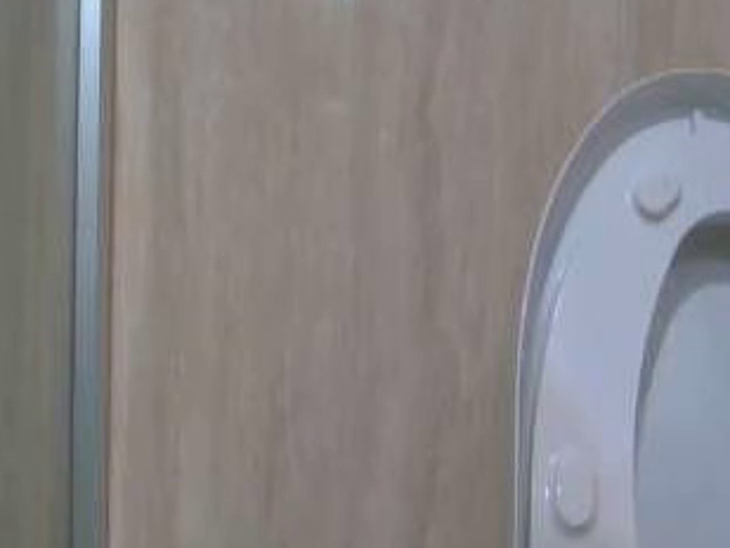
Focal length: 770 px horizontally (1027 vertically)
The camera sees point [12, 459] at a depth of 28.4in.
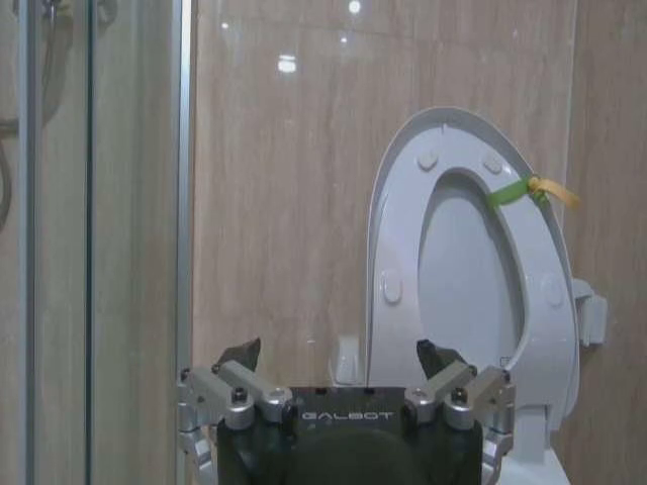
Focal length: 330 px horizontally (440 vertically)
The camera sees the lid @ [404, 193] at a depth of 24.2in.
